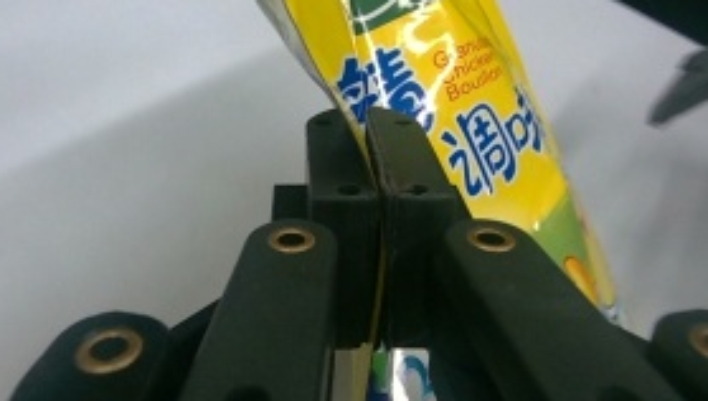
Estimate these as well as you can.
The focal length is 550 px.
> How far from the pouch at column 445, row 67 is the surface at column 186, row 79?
5.7 inches
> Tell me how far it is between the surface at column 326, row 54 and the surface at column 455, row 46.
1.2 inches
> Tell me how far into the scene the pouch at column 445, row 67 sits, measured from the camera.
4.8 inches
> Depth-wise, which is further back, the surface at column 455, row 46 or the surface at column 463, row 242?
The surface at column 455, row 46
